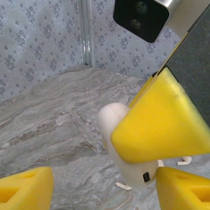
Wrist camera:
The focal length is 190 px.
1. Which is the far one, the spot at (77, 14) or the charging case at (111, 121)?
The spot at (77, 14).
